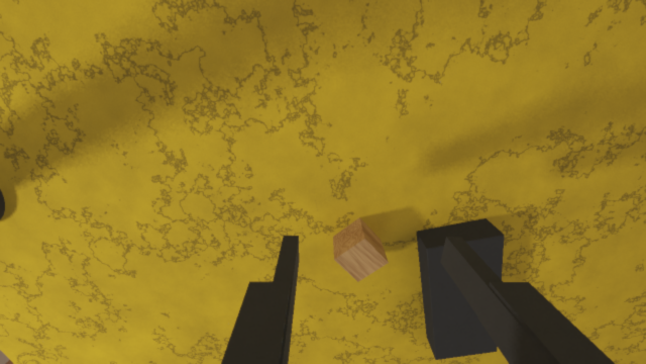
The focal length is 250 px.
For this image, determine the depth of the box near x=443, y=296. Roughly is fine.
0.26 m.
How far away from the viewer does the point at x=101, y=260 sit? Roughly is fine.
0.28 m.
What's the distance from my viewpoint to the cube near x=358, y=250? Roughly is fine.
0.23 m.
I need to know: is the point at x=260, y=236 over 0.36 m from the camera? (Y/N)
N.
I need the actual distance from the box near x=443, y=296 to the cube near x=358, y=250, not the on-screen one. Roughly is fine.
0.11 m.
